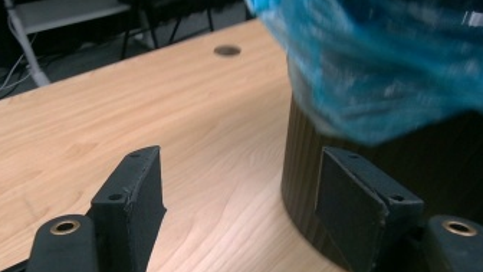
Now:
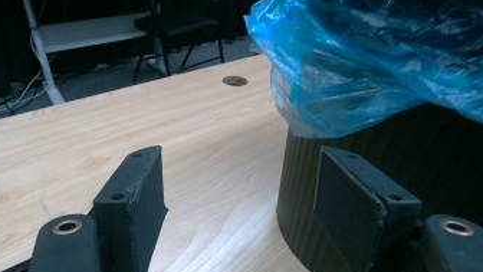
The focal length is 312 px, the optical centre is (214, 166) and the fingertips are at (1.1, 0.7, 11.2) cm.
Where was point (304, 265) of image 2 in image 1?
[315, 248]
